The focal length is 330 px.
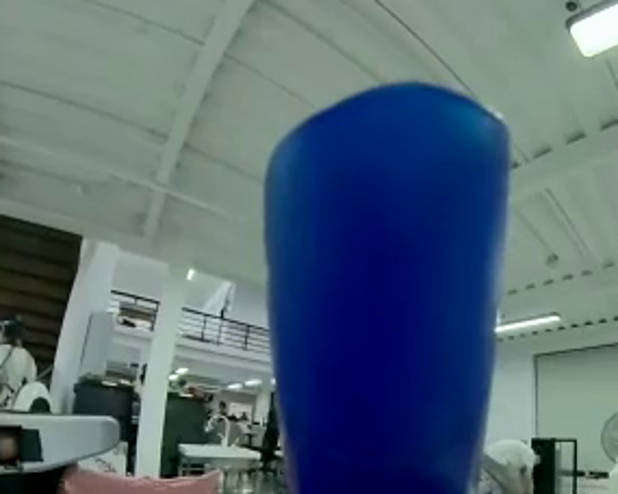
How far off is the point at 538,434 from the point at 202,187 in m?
5.718

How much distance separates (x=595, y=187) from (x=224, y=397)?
776.1 centimetres

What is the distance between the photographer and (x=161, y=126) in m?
2.406

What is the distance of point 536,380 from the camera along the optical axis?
422.5 centimetres

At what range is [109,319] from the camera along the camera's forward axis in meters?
4.117

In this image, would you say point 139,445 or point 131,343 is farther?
point 131,343

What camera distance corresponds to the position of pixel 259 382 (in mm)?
7636

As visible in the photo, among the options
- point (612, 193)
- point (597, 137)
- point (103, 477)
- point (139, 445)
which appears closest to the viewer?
point (103, 477)

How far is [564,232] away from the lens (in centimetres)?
248.7

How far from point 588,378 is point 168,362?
5.663 meters

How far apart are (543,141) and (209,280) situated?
7.175 metres

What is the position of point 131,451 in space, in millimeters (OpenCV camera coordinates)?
(-1873, 1828, 2741)

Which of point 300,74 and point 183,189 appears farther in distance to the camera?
point 183,189

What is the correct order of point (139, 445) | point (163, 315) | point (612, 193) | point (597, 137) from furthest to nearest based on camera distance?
point (163, 315) > point (139, 445) > point (612, 193) > point (597, 137)

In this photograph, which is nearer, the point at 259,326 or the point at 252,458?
the point at 252,458

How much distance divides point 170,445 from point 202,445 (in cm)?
35.6

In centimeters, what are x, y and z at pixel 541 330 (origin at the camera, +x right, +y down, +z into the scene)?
(377.6, 115.9, 441.6)

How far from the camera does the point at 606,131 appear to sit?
5.187ft

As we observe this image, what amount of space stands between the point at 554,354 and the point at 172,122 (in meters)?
5.724

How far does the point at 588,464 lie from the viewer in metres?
2.929

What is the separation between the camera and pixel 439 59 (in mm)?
1669

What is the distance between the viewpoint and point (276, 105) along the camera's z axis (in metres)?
2.163

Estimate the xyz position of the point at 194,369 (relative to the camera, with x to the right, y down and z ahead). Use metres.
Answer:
(-2.695, 2.594, 7.129)
